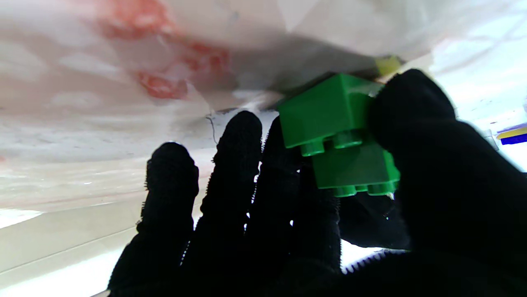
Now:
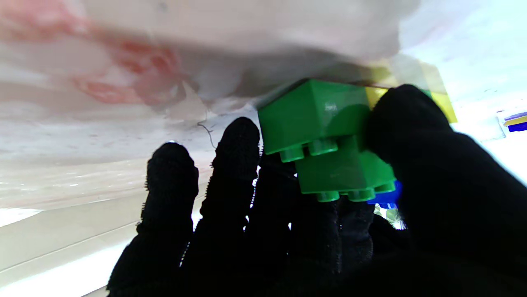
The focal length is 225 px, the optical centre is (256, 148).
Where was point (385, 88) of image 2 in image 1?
hidden
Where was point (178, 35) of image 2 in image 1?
[238, 38]
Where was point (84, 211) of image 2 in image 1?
[85, 214]
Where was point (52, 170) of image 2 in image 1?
[77, 165]
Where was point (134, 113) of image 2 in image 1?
[174, 108]
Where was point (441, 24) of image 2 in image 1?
[447, 36]
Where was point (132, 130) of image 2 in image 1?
[165, 126]
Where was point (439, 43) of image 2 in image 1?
[444, 53]
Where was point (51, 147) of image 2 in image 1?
[88, 140]
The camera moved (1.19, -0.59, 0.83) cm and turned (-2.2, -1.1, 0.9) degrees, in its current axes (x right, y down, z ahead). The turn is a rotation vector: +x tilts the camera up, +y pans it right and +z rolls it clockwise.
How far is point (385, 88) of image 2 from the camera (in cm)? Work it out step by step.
In image 1: hidden, so can't triangulate
Estimated depth ≈ 9.9 cm
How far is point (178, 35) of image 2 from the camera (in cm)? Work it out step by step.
In image 1: (238, 38)
Lens distortion: small
Corrected for the turn = (238, 38) rotated by (2.2, 1.1, -0.9) degrees = (240, 28)
Shift in x = 240 − 178 = 62 px
Pixels from centre = 240 − 256 = -16 px
Depth = (focal length × move right − pixels from centre × move ahead) ÷ shift = (225 × 1.19 − (-16) × 0.83) ÷ 62 = (267.75 − (-13.28)) ÷ 62 = 281.03 ÷ 62 = 4.5 cm
